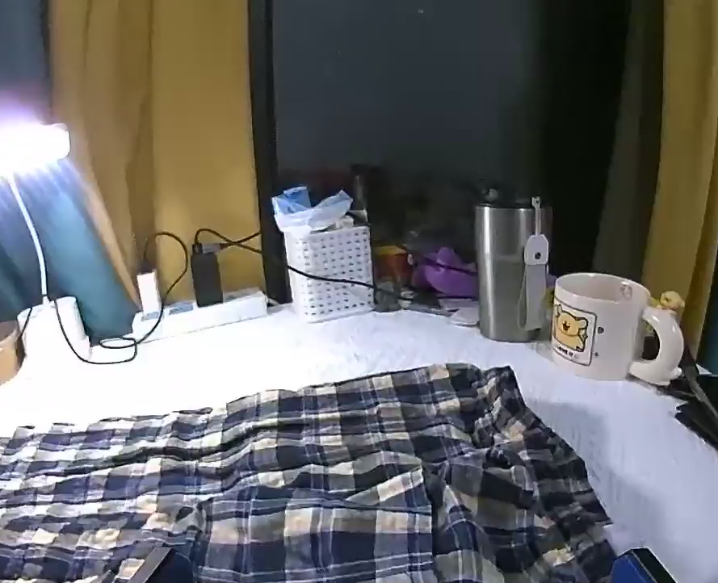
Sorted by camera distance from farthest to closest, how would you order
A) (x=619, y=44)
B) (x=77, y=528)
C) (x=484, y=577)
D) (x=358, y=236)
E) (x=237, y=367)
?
(x=619, y=44) > (x=358, y=236) > (x=237, y=367) > (x=77, y=528) > (x=484, y=577)

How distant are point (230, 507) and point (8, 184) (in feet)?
1.631

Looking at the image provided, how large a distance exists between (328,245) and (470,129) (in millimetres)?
321

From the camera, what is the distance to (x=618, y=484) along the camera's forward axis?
0.288 m

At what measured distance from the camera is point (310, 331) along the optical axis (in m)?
0.606

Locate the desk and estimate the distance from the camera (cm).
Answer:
[650, 440], 33.1 cm

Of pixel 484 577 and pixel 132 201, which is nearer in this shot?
pixel 484 577

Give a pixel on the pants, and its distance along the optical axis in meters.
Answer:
[262,497], 0.250 meters

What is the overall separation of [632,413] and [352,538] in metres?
0.285

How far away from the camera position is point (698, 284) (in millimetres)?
681

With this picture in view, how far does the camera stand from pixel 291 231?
61.4cm

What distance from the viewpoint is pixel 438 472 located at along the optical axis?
0.266 meters

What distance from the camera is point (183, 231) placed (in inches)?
26.16

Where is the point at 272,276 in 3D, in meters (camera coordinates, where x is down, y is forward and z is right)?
(-0.024, 0.712, -0.123)

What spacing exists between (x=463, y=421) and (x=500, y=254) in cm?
20.2

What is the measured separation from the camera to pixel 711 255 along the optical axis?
2.182ft

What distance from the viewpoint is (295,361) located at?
52.8 centimetres

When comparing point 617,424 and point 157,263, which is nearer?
point 617,424

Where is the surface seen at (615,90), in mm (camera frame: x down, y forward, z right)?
(-373, 733, 420)
